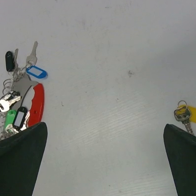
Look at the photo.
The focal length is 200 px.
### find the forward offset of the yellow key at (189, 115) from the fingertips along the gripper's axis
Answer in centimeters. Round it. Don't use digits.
ten centimetres

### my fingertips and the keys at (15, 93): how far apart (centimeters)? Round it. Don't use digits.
thirty-three centimetres

